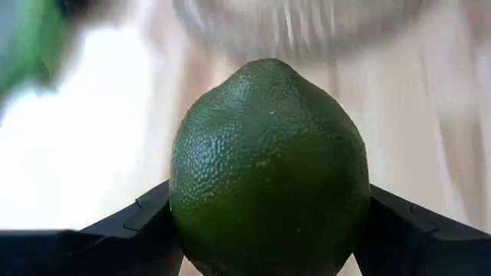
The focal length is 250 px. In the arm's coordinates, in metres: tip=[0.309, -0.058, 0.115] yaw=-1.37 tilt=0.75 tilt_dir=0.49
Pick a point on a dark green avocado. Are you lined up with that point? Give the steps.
Dark green avocado: at (270, 169)
Going straight down, the gripper lands at: (270, 183)
Gap right in the image: about 0.009 m
Gap up in the image: about -0.007 m (measured in the arm's xy plane; from this camera angle, the point appears above the landing spot)
Image right, in the arm's axes = (cos(yaw), sin(yaw)) = (cos(-1.37), sin(-1.37)) = (0.199, -0.980)
Image up, in the arm's axes = (-sin(yaw), cos(yaw)) = (0.980, 0.199)
Move = gap right * image right + gap up * image up = 0.009 * (0.199, -0.980) + (-0.007) * (0.980, 0.199) = (-0.005, -0.010) m
New position = tip + move = (0.309, -0.058) + (-0.005, -0.010) = (0.304, -0.068) m
Length of the move = sqrt((-0.005)^2 + (-0.010)^2) = 0.011 m
Lined up (within 0.02 m)? 0.011 < 0.02, so yes
